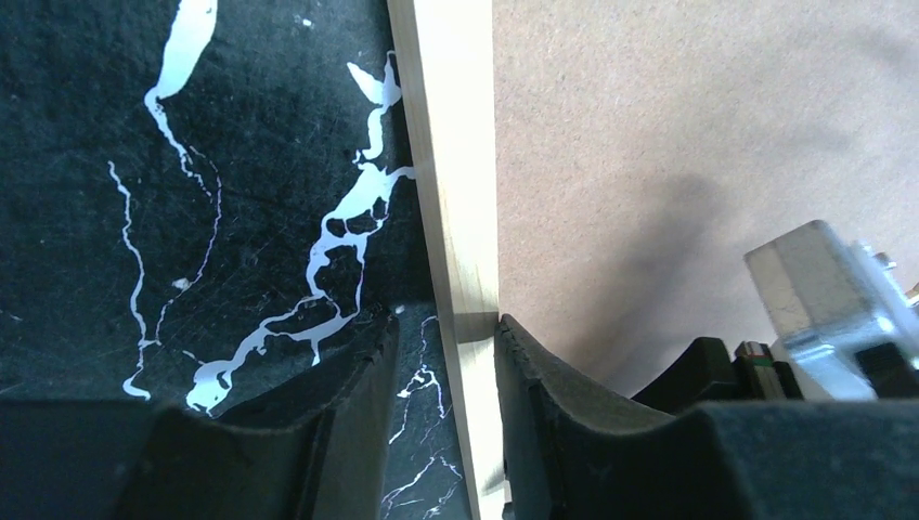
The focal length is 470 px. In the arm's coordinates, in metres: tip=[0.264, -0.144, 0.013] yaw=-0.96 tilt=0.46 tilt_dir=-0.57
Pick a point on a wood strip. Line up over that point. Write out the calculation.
Wood strip: pixel (441, 29)
Where the gripper would land: (442, 319)
Gap right in the image ≈ 0.001 m
Gap up in the image ≈ 0.086 m
Image right, in the arm's axes = (cos(yaw), sin(yaw)) = (cos(-0.96), sin(-0.96)) = (0.574, -0.819)
Image up, in the arm's axes = (-sin(yaw), cos(yaw)) = (0.819, 0.574)
Move = gap right × image right + gap up × image up = 0.001 × (0.574, -0.819) + 0.086 × (0.819, 0.574) = (0.071, 0.049) m
Goal = tip + move = (0.264, -0.144) + (0.071, 0.049) = (0.335, -0.095) m
Distance to move = √(0.071² + 0.049²) = 0.086 m
Already lined up (within 0.02 m)? 0.086 ≥ 0.02, so no
